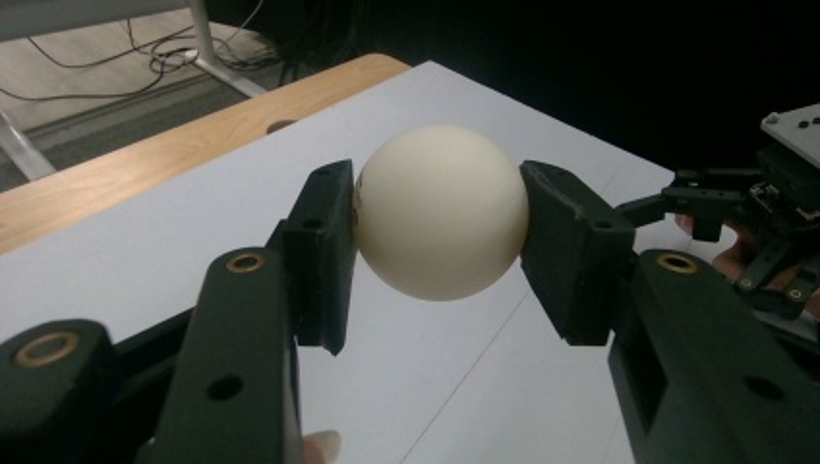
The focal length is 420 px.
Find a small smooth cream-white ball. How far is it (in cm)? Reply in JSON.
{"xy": [439, 198], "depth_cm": 10.0}
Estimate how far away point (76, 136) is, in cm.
143.7
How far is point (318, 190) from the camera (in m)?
0.097
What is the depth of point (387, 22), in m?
1.531
